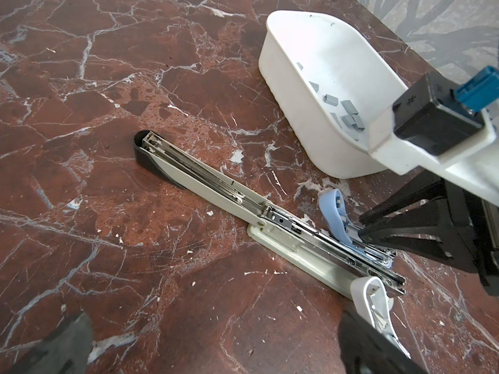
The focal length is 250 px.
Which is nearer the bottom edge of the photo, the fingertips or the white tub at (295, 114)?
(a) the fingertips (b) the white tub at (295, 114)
(a)
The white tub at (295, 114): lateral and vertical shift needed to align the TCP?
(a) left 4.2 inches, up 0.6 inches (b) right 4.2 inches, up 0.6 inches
(b)
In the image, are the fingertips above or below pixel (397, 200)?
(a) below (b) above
(a)
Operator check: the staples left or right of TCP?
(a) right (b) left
(a)
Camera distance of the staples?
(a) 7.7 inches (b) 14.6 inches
(b)
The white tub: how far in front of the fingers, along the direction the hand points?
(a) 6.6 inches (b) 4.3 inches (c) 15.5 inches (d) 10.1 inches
(d)
